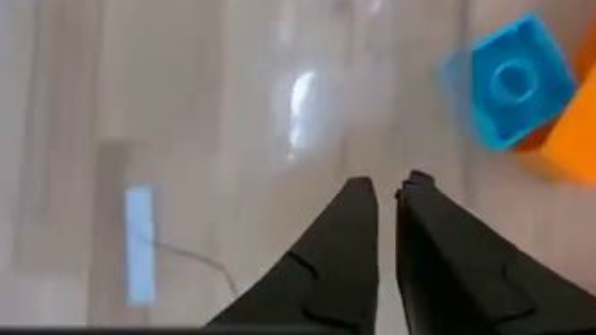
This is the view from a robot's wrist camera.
**Should the hand be moved left or right to match up with the small blue brick located at <509, 81>?**
Right.

**how far forward along the approach axis is the small blue brick located at <509, 81> relative to the finger tips
In centimetres, please. Round it.**
8 centimetres.

